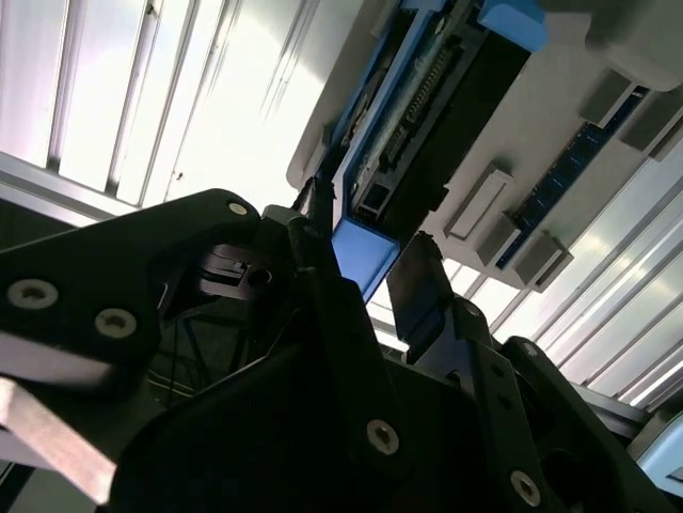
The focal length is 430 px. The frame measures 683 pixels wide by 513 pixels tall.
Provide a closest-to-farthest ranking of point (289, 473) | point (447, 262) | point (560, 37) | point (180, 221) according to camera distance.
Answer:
point (289, 473)
point (180, 221)
point (560, 37)
point (447, 262)

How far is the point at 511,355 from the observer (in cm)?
11.4

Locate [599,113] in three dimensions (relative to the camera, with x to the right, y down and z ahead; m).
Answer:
(0.153, -0.083, 0.247)

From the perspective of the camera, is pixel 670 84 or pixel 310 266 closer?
pixel 310 266

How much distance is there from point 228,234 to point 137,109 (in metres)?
0.221

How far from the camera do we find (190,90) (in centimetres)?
26.5

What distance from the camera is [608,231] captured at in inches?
12.40

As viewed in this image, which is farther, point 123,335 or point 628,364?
point 628,364

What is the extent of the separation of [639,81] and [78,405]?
6.55 inches

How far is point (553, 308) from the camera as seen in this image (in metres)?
0.352

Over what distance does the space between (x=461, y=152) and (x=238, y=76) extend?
0.186 meters

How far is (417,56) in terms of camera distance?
137 millimetres

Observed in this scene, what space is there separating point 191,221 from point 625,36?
0.421 feet

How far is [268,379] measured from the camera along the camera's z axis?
7.4 cm

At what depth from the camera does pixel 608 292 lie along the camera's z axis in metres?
0.343

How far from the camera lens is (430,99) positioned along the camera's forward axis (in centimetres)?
12.0

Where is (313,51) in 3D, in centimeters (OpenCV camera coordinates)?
(-1.6, -12.2, 25.3)

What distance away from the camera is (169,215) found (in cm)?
9.2

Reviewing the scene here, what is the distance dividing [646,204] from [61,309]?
14.20 inches

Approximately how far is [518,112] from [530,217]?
6.8cm

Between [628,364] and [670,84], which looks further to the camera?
[628,364]

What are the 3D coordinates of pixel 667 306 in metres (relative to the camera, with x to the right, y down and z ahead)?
(0.275, 0.043, 0.351)

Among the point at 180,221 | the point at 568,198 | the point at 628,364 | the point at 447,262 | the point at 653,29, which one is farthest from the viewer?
the point at 628,364
